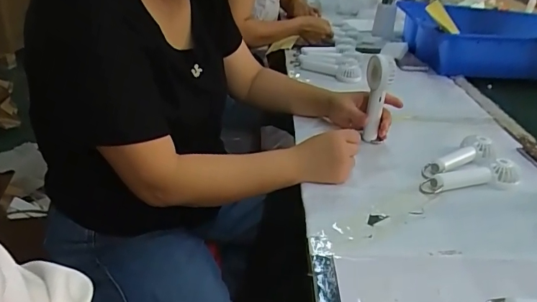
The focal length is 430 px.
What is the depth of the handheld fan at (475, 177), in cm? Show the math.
Endpoints: (420, 183), (519, 174)
Real size ≈ 14.7 cm
Size in pixels = √((519 − 420)² + (183 − 174)²) = 99 px
Distance from the camera = focal length × real size / size in pixels = 430 × 14.7 / 99 = 63.8 cm
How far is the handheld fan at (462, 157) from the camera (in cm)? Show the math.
Endpoints: (421, 170), (494, 149)
Real size ≈ 12.0 cm
Size in pixels = √((494 − 421)² + (170 − 149)²) = 76 px
Distance from the camera = focal length × real size / size in pixels = 430 × 12.0 / 76 = 67.9 cm
